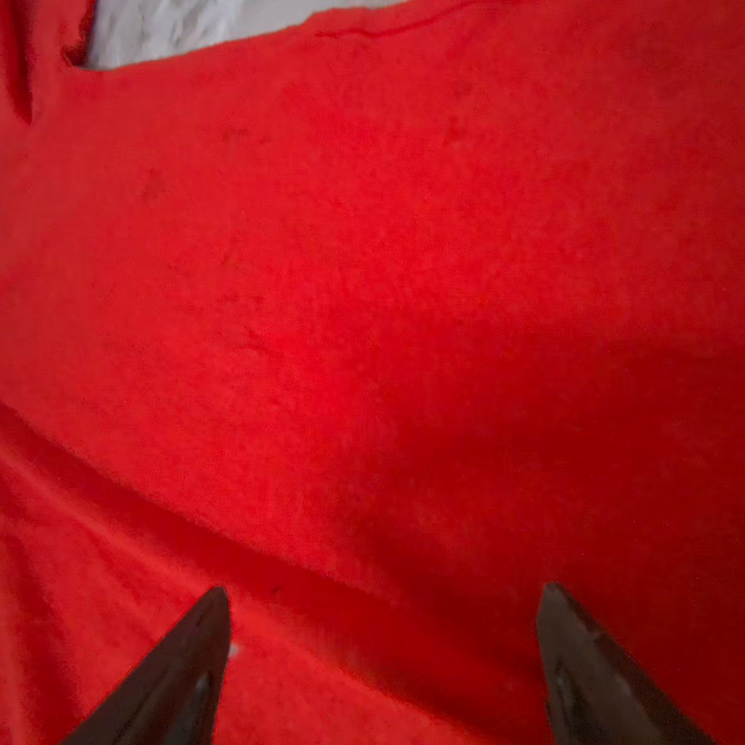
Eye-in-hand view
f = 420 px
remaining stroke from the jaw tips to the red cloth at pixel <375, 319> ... 2.4 inches
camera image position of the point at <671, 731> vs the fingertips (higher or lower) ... lower
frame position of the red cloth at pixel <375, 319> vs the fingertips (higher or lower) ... higher
